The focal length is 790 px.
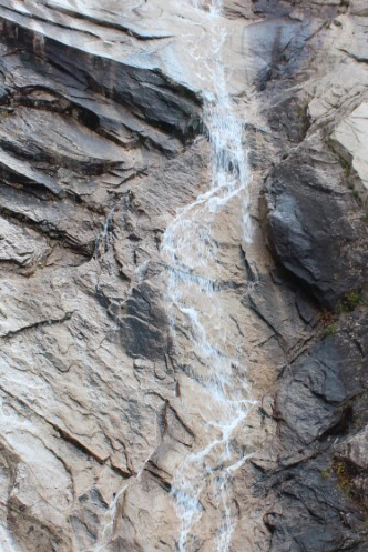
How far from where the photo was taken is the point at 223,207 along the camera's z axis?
15947mm

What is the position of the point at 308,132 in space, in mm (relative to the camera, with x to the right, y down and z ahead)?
(2606, -2966, 16534)

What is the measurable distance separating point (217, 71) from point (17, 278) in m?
7.09

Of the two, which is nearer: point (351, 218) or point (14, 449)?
point (14, 449)

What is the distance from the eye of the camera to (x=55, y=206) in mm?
14941

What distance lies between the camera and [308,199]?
15.0 metres

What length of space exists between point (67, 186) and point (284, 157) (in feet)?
14.8

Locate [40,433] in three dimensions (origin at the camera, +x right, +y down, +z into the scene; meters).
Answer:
(-2.24, 2.47, 12.35)

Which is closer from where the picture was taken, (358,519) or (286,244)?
(358,519)

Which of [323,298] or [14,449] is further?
[323,298]

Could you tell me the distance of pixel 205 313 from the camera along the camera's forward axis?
14.5 metres

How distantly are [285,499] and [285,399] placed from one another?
5.88ft

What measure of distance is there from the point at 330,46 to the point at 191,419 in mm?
9669

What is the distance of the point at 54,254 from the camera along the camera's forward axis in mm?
14461

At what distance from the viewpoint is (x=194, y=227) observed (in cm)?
1552

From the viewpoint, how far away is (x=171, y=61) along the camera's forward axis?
17393 millimetres

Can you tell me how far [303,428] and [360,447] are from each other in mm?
1110

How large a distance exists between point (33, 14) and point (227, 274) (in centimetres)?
704

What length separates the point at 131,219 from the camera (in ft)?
50.2

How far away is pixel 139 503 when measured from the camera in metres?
12.2

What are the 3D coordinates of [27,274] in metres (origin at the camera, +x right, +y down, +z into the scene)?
(-2.74, -0.01, 13.94)
